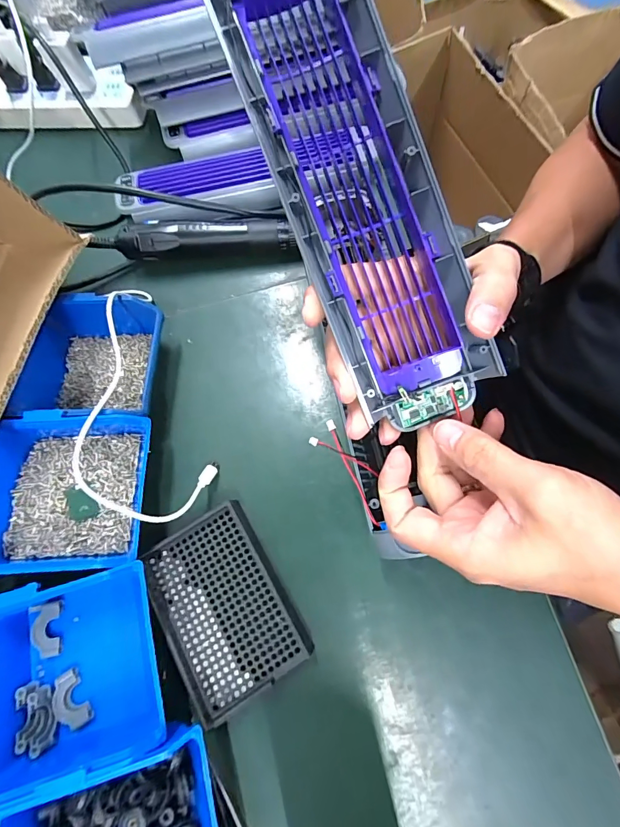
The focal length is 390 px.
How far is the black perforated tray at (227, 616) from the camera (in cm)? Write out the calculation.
Edge pixels: (178, 530), (264, 689)
Physical size: about 14.5 cm
Size in pixels = sqrt((264 - 178)^2 + (689 - 530)^2) = 181 px
Distance from the camera = focal length * physical size / size in pixels = 390 * 14.5 / 181 = 31.2 cm
